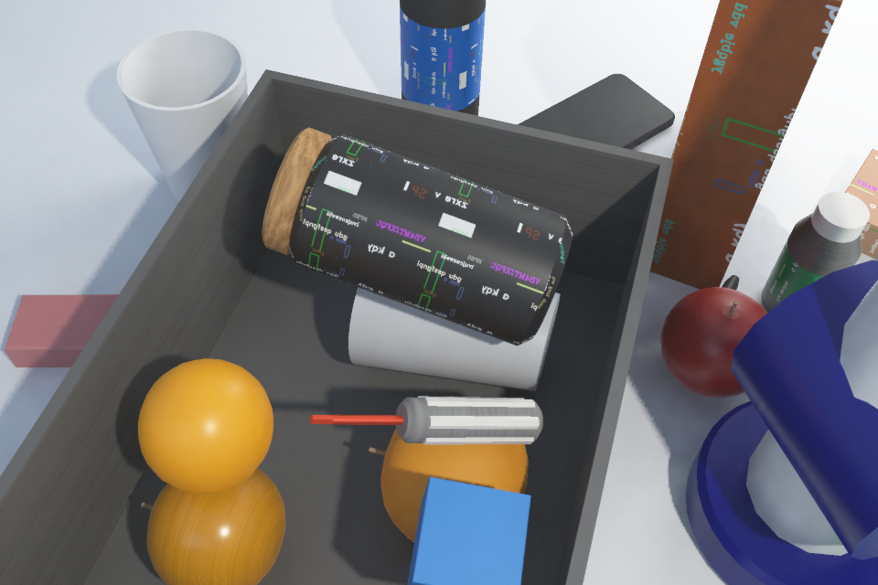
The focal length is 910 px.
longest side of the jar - 15.1 centimetres
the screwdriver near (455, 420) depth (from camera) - 43.6 centimetres
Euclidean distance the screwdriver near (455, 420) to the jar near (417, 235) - 9.3 centimetres
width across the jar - 7.1 centimetres
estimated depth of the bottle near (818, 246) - 55.7 centimetres
